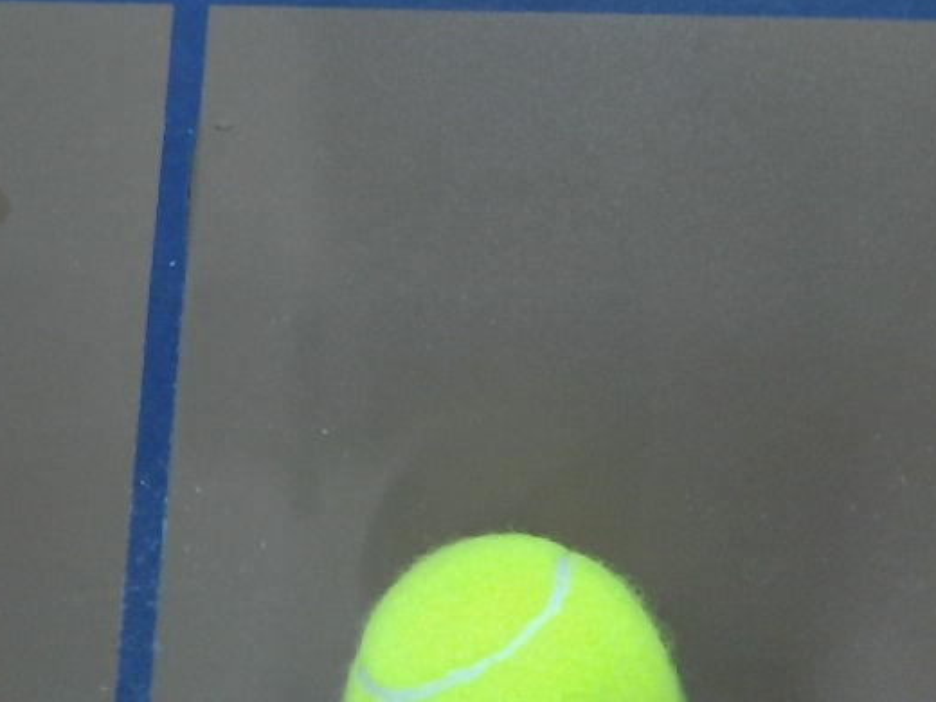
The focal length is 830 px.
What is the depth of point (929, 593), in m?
0.200
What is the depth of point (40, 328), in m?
0.230
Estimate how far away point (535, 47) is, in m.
0.215
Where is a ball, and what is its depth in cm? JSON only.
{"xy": [499, 616], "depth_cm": 15.8}
